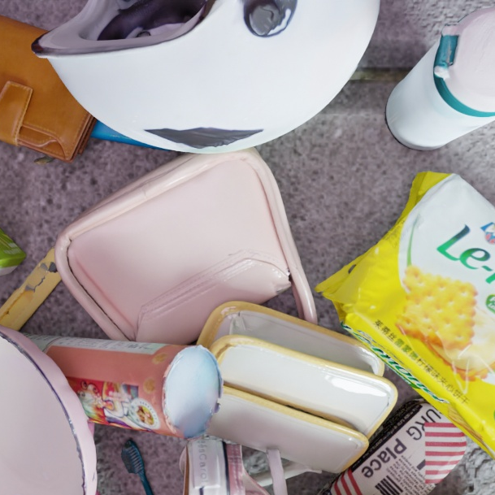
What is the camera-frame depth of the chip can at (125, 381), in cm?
60.1
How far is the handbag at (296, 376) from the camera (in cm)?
62.8
